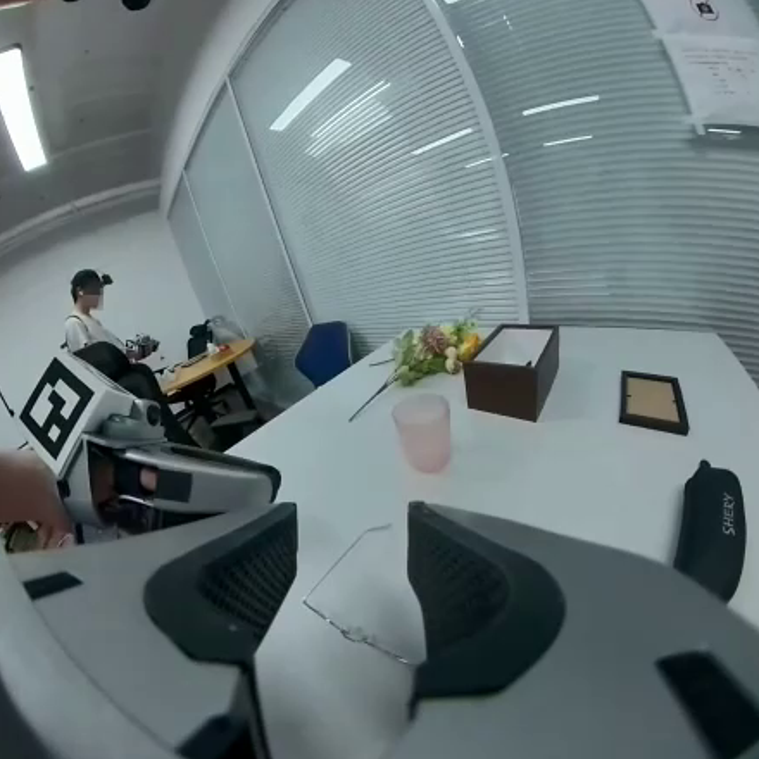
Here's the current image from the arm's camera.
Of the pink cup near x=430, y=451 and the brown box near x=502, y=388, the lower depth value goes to the pink cup.
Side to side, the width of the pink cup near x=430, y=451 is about 0.065 metres.
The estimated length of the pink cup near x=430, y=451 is 0.108 metres.
